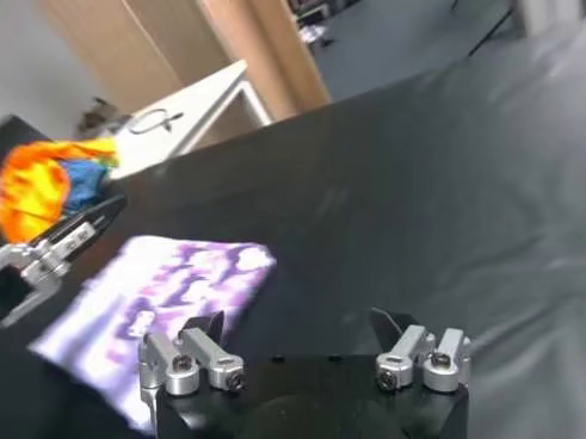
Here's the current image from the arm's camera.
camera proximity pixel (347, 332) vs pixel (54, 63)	Pixel (347, 332)
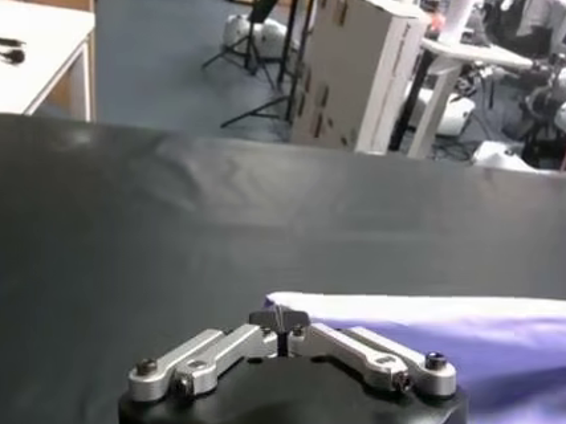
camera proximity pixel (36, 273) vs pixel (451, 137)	Pixel (36, 273)
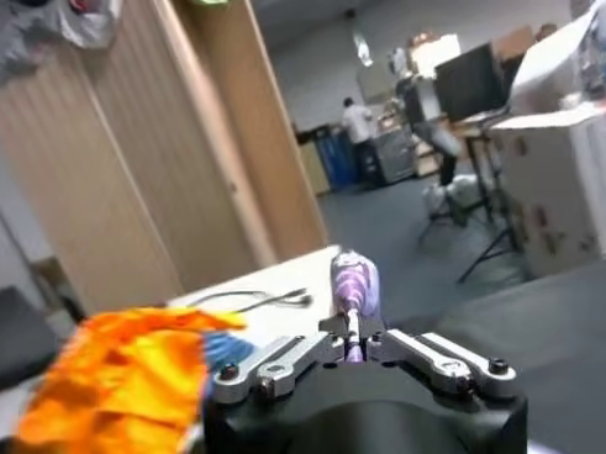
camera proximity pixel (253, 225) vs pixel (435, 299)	Pixel (253, 225)
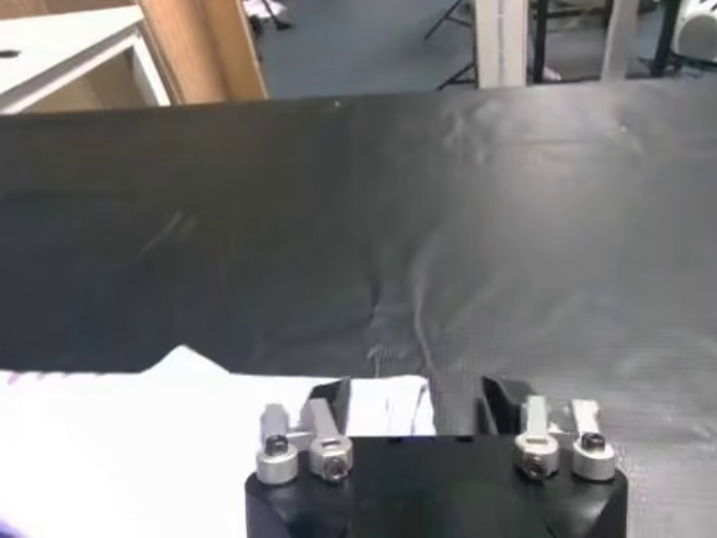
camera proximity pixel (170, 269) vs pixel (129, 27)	Pixel (170, 269)
